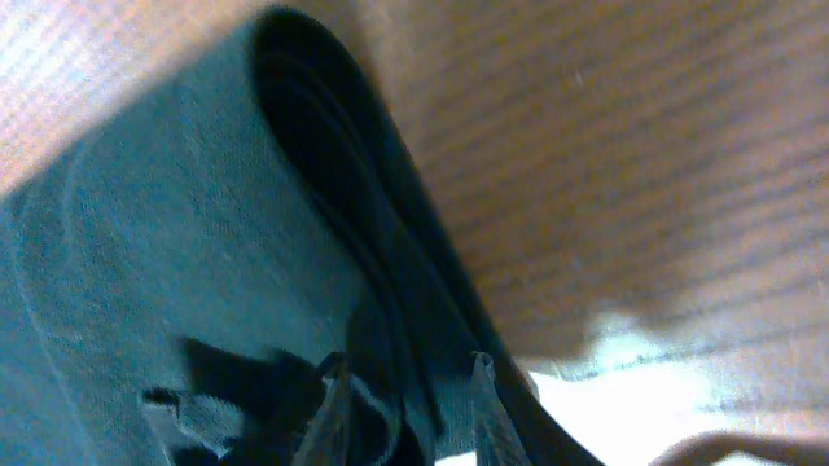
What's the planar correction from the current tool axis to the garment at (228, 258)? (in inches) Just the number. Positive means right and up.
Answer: [-1.6, 1.0]
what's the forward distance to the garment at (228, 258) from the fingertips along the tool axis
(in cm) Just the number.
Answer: 1.3
